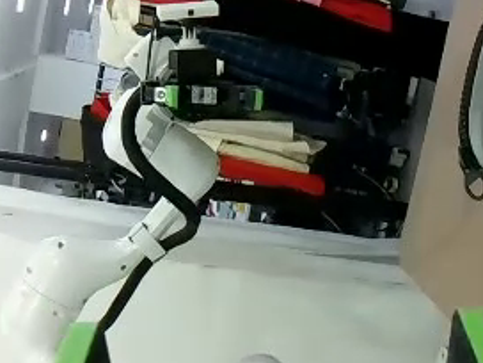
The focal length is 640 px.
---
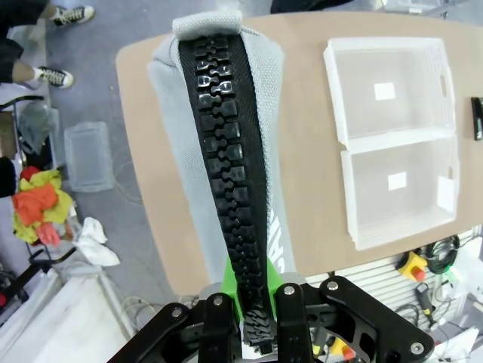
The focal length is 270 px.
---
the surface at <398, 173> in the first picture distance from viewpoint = 3.16m
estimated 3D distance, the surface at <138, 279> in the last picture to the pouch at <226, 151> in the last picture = 1.66m
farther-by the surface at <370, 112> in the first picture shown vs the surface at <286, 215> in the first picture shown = 0.87m
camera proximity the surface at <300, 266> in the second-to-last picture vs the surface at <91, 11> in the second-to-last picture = the surface at <300, 266> in the second-to-last picture
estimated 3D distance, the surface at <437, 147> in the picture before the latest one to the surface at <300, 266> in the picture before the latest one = 1.21m
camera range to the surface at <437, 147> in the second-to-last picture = 0.98m
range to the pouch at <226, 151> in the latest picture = 0.11m
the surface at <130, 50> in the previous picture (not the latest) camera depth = 1.94m
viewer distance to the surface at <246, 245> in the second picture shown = 0.12m
